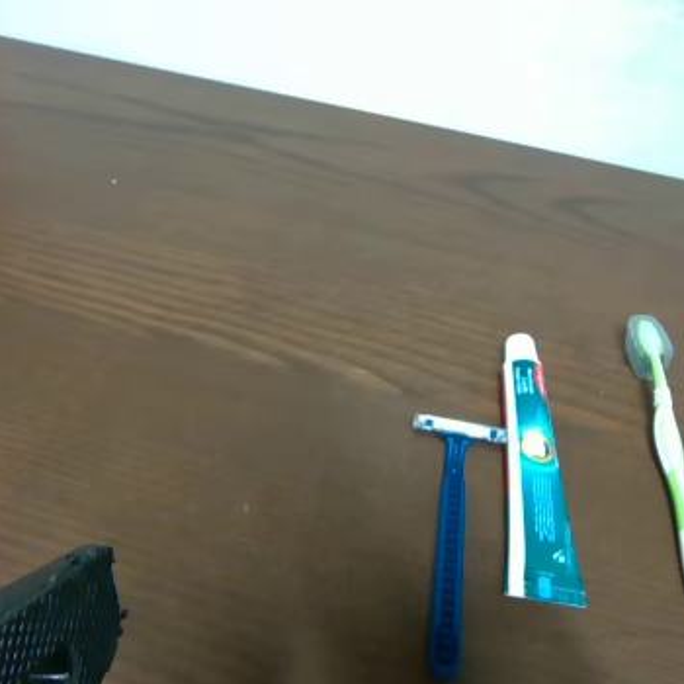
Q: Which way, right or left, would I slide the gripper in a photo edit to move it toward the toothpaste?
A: right
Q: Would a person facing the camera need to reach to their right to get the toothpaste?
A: no
